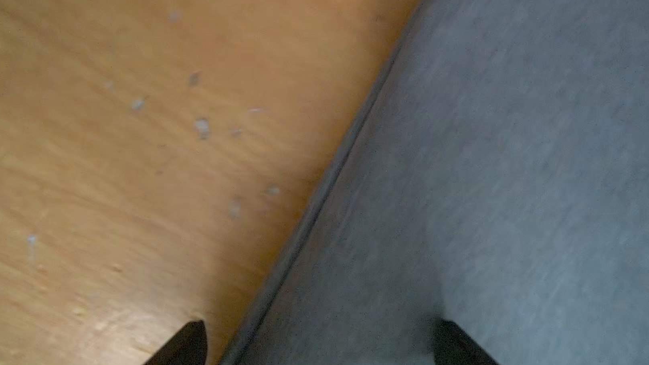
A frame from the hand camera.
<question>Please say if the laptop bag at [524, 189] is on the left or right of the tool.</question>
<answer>Right, judging by the image.</answer>
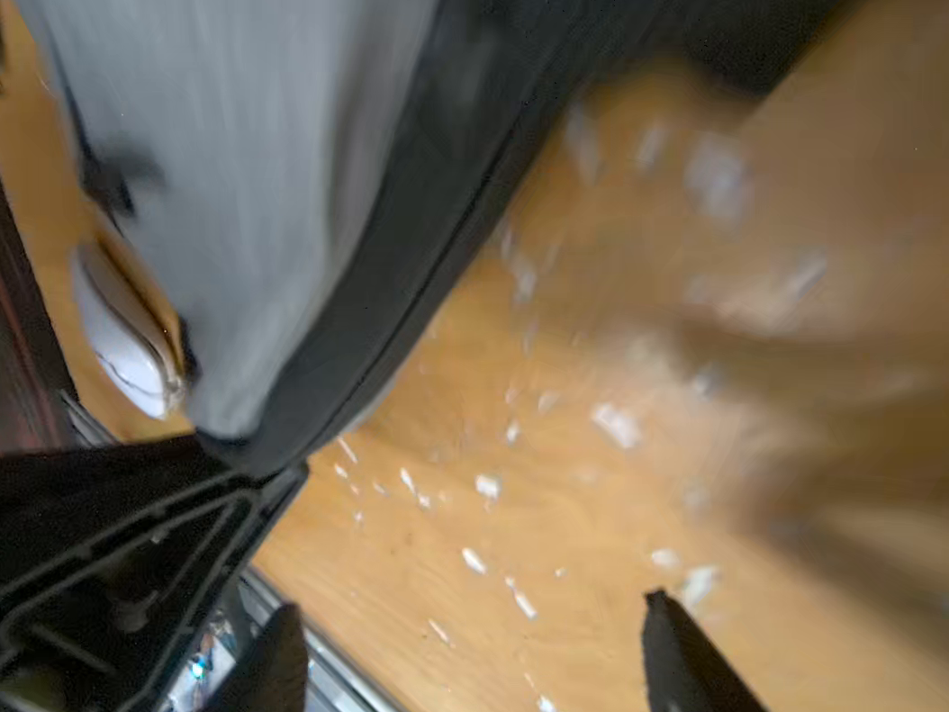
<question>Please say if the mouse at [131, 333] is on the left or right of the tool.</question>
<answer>Left, judging by the image.</answer>
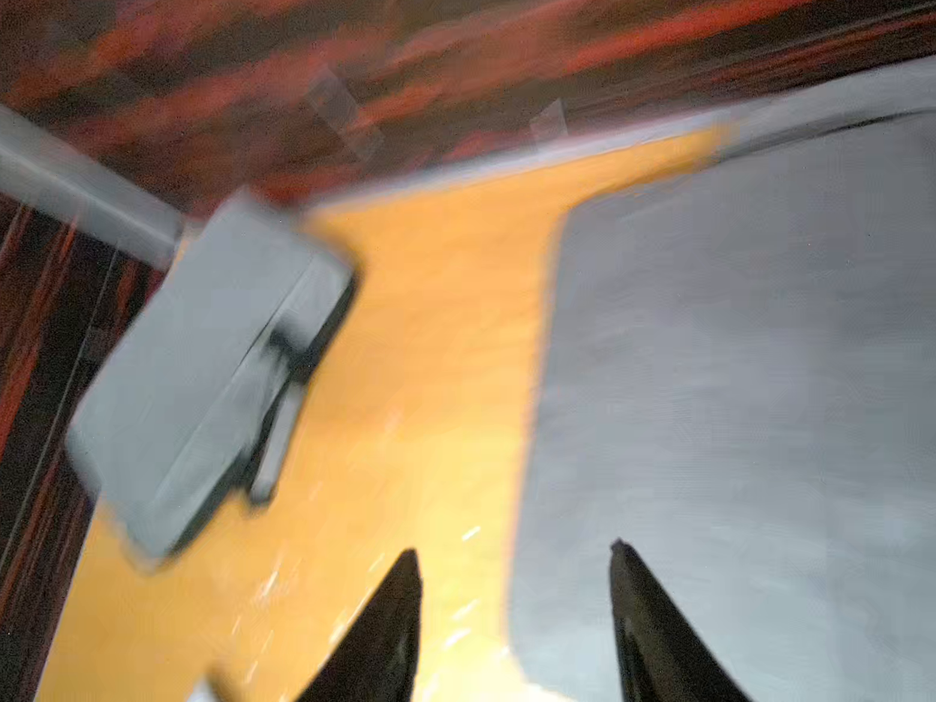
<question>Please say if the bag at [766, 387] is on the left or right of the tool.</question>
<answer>Right, judging by the image.</answer>
